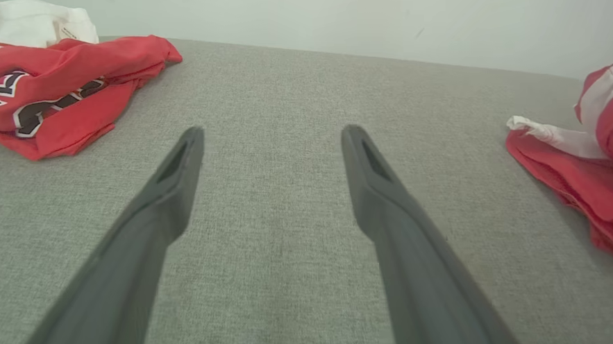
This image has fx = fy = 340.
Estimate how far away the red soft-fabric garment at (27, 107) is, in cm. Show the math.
Physical span ≈ 8.5 cm
Edges: (21, 47), (34, 160)
Span in pixels = √((34 - 21)² + (160 - 47)²) = 114 px
Distance = focal length · physical span / span in pixels = 340 · 8.5 / 114 = 25.4 cm
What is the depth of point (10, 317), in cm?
16.9
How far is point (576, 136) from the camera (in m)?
0.269
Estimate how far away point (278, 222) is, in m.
0.222
